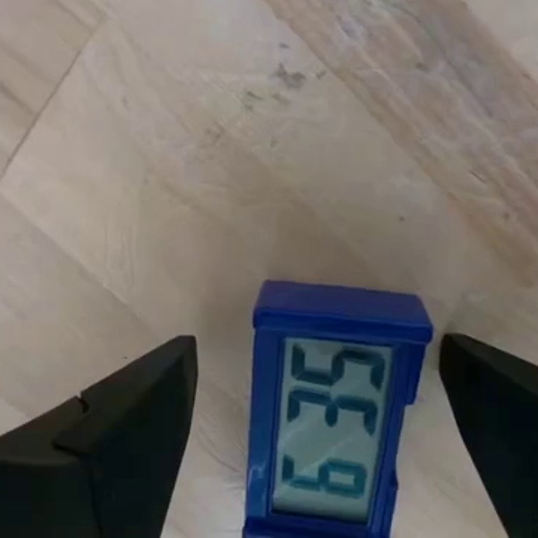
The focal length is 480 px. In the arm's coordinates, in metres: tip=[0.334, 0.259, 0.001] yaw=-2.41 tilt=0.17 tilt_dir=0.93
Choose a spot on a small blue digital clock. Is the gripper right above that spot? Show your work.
Small blue digital clock: at (338, 404)
Spot straight below the gripper: (318, 352)
Gap right in the picture ≈ 0.006 m
Gap up in the picture ≈ -0.001 m
Picture right, in the arm's axes = (cos(yaw), sin(yaw)) = (cos(-2.41), sin(-2.41)) = (-0.744, -0.668)
Picture up, in the arm's axes = (-sin(yaw), cos(yaw)) = (0.668, -0.744)
Move = gap right × picture right + gap up × picture up = 0.006 × (-0.744, -0.668) + (-0.001) × (0.668, -0.744) = (-0.005, -0.003) m
New position = tip + move = (0.334, 0.259) + (-0.005, -0.003) = (0.329, 0.256) m
Distance to move = √((-0.005)² + (-0.003)²) = 0.006 m
Lined up (within 0.02 m)? 0.006 < 0.02, so yes
